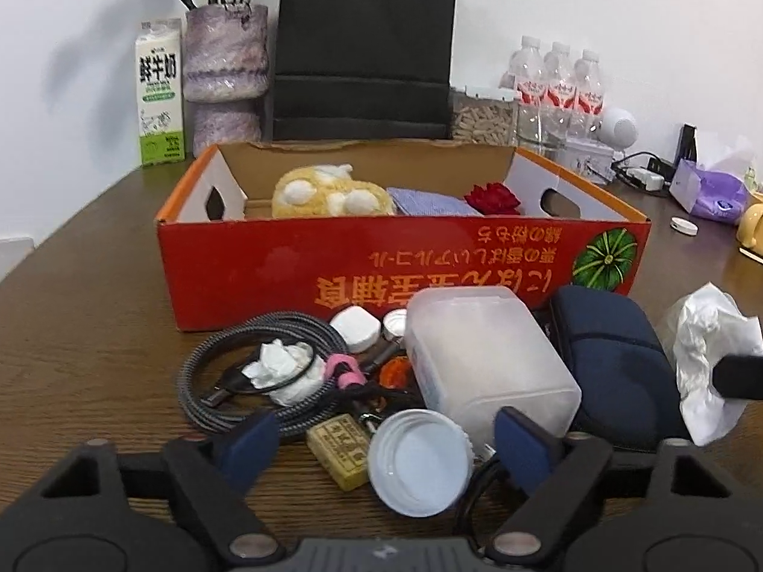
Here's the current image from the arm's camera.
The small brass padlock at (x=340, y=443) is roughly 2.3 cm across.
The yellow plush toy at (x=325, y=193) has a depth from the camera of 34.5 cm.
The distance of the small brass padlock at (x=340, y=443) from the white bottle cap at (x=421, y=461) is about 3.9 cm.
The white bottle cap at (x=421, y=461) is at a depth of 16.0 cm.
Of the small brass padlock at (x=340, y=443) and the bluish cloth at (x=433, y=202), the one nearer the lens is the small brass padlock.
